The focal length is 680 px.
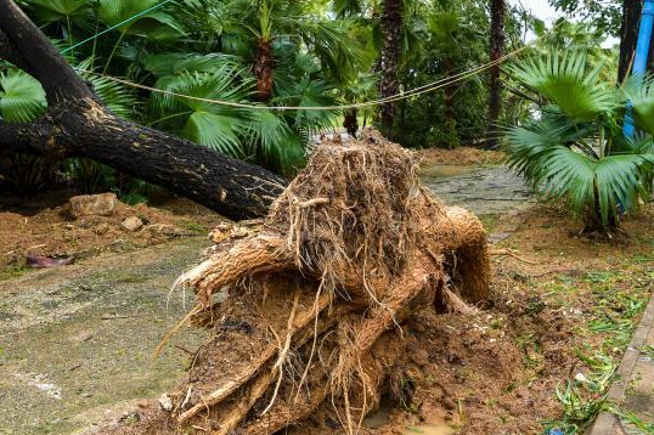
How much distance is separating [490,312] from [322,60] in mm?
8214

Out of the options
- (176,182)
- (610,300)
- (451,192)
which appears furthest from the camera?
(451,192)

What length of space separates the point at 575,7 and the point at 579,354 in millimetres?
16358

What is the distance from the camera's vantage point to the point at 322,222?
3.10 metres

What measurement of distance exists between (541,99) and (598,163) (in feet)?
4.07

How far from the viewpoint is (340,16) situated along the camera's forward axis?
61.5 feet

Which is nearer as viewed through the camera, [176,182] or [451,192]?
[176,182]

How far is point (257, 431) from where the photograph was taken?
9.62ft

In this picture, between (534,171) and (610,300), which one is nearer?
(610,300)

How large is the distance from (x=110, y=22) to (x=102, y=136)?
307cm

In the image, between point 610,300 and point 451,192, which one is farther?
point 451,192

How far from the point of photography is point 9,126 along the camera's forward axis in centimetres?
660

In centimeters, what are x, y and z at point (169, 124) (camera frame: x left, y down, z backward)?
(206, -122, -889)

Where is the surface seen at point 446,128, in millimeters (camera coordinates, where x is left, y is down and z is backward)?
(-3713, -2772, -21043)

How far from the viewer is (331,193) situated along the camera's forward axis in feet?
10.4

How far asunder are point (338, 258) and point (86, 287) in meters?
3.63

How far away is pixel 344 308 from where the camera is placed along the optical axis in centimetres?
335

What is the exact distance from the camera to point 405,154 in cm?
364

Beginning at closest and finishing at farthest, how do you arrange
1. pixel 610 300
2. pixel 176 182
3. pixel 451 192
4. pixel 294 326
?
1. pixel 294 326
2. pixel 610 300
3. pixel 176 182
4. pixel 451 192

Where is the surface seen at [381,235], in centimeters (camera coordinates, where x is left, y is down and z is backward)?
(-27, 9, -339)

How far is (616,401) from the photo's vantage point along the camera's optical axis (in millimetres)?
3287

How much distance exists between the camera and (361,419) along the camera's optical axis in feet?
10.7

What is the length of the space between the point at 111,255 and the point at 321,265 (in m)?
4.62
